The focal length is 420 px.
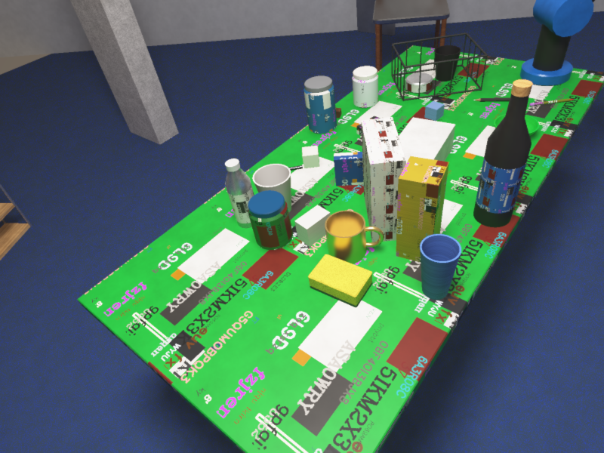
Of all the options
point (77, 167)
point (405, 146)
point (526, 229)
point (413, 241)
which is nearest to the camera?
point (413, 241)

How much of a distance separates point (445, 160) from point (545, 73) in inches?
20.00

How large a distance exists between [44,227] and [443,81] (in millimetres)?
2034

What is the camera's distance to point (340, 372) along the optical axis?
702 millimetres

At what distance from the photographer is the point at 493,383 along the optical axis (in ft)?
4.315

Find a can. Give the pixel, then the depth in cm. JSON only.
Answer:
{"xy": [414, 83], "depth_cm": 134.2}

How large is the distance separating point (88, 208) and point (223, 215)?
156.7cm

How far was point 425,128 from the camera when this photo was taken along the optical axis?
3.522 feet

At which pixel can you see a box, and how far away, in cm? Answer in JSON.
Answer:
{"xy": [381, 174], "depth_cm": 78.6}

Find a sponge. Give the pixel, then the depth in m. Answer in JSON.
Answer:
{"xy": [340, 280], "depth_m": 0.798}

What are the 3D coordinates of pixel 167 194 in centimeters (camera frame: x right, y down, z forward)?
(-72.5, -17.3, 227.6)

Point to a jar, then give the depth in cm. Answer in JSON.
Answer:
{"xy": [365, 87], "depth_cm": 128.2}

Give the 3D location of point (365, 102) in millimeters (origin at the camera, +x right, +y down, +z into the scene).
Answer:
(198, -386, 1315)

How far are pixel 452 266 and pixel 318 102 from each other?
0.660 metres

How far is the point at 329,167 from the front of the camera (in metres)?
1.130

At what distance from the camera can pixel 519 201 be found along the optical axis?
3.084 ft

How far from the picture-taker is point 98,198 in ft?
7.642

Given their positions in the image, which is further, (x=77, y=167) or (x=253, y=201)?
(x=77, y=167)

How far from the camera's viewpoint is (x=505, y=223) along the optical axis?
35.00 inches

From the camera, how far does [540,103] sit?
121.2 centimetres

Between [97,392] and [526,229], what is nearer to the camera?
[97,392]
